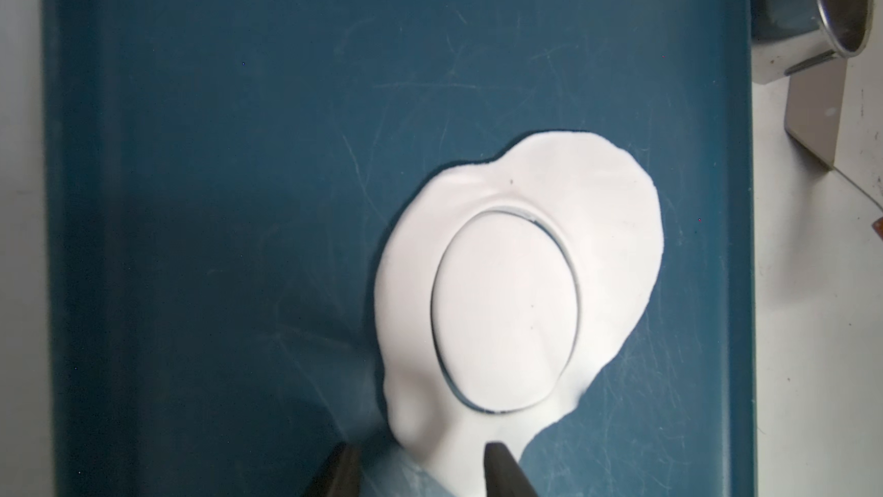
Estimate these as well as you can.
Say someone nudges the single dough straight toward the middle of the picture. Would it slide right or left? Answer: left
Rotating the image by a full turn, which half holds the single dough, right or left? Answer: right
